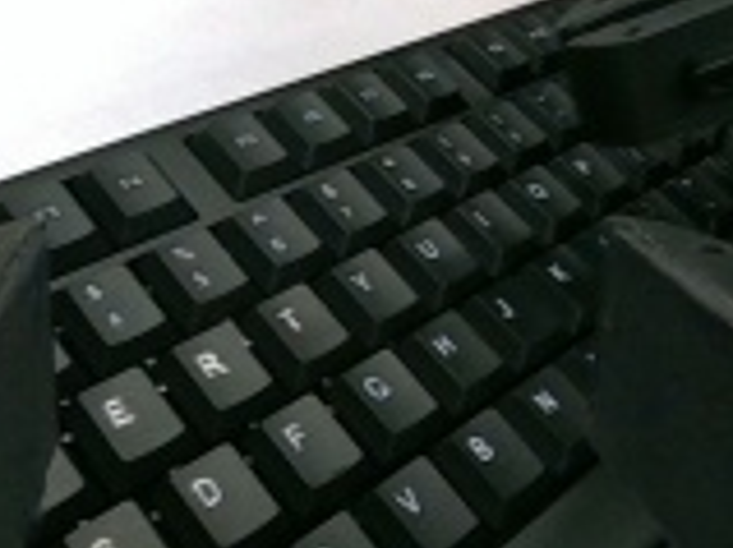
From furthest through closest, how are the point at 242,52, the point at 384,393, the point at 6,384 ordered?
the point at 242,52 → the point at 384,393 → the point at 6,384

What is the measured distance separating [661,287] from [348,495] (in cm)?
8.8

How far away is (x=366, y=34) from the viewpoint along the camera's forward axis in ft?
0.944

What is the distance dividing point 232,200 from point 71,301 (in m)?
0.045

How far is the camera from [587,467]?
0.632 feet

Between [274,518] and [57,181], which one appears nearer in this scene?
[274,518]

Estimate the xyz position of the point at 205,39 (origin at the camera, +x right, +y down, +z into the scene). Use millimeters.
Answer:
(-43, -63, 262)

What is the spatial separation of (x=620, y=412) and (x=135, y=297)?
0.309 feet

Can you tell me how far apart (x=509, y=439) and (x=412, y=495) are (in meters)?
0.024

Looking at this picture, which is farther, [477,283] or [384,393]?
[477,283]

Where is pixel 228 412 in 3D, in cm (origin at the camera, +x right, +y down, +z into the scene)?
(-2.3, 2.3, 16.5)

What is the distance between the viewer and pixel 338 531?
0.521ft

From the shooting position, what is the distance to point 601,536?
179 millimetres

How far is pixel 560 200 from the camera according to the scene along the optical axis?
9.06 inches

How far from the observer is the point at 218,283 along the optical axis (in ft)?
0.588

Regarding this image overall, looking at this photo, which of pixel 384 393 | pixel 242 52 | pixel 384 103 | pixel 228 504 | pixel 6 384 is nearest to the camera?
pixel 6 384

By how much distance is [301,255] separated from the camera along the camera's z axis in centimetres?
19.1

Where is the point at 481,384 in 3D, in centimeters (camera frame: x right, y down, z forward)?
(2.0, 2.0, 19.0)

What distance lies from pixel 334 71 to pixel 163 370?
0.098m

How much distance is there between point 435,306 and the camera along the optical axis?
201 mm

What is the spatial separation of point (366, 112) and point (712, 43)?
0.073 metres

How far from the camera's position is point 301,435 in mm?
167

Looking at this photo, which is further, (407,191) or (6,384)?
(407,191)
